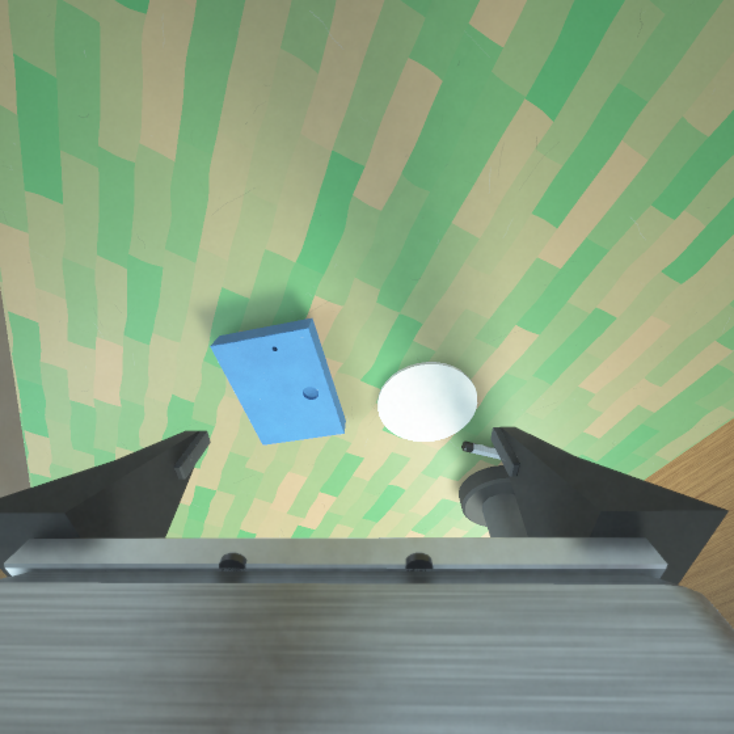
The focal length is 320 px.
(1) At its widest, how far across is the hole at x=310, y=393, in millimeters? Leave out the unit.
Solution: 14
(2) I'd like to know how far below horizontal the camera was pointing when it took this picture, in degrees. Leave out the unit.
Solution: 58
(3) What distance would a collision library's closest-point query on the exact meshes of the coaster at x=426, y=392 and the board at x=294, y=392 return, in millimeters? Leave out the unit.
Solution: 35
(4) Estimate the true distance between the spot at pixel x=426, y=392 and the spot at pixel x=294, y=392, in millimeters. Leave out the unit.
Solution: 121
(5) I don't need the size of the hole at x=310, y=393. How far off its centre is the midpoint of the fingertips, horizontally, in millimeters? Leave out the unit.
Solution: 105
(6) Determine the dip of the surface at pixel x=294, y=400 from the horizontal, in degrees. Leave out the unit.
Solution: 0
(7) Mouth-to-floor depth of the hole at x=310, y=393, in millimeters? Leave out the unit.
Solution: 4
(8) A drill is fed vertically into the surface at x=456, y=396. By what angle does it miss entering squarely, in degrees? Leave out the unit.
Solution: 0
